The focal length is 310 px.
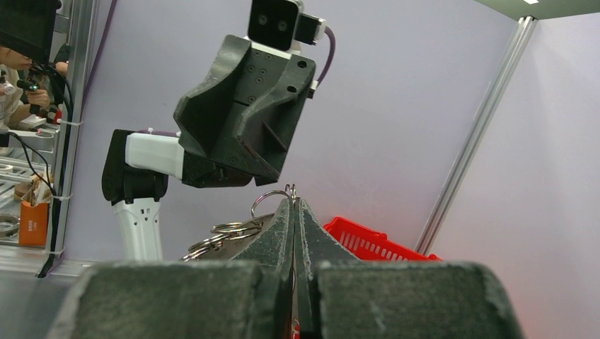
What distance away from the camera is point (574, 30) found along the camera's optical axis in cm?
73.1

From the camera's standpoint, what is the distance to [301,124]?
2.615 feet

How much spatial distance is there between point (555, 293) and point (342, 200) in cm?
52.7

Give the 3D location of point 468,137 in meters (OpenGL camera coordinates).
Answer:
(0.512, 0.100, -0.917)

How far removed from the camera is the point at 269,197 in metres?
0.84

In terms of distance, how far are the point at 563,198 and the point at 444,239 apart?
34.4 cm

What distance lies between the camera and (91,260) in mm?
759

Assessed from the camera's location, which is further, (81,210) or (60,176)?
(81,210)

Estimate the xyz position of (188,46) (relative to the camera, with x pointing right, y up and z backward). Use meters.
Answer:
(-0.241, 0.272, -0.664)

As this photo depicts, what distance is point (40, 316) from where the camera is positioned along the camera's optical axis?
58.7 centimetres

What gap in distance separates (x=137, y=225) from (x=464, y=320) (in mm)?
557

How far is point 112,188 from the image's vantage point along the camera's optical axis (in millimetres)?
498

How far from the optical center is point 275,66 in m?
0.25

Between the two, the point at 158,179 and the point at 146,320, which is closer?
the point at 146,320

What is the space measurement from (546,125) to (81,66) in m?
1.06

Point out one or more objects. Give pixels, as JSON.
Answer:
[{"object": "wire keyring", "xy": [271, 200]}]

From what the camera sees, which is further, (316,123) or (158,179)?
(316,123)

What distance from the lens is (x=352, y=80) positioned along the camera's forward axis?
78.7 centimetres
